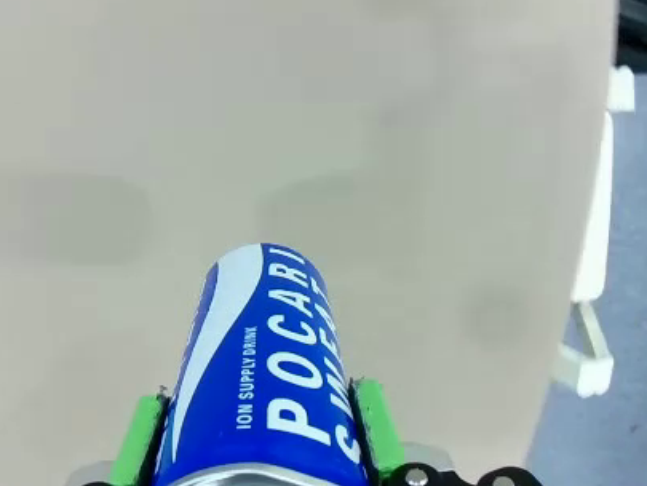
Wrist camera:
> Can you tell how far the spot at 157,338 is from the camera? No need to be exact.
0.33 meters
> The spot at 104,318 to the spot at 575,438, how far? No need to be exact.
1.51 meters
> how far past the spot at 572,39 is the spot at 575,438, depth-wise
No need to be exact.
1.17 meters
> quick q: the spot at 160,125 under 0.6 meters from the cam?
yes
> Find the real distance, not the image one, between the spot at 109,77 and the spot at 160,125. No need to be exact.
0.04 meters
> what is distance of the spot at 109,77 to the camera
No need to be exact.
0.28 meters
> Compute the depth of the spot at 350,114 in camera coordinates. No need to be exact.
0.30 meters
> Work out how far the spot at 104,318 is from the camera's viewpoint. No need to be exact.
0.32 meters
